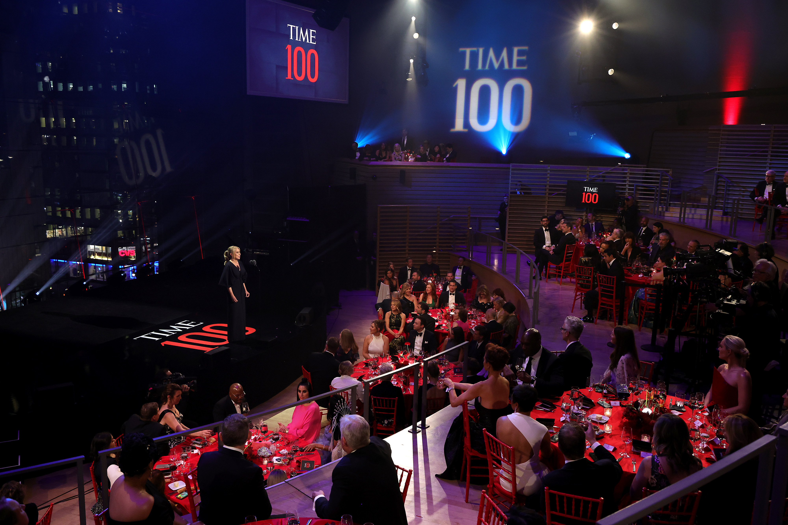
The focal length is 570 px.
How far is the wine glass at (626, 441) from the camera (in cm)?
421.5
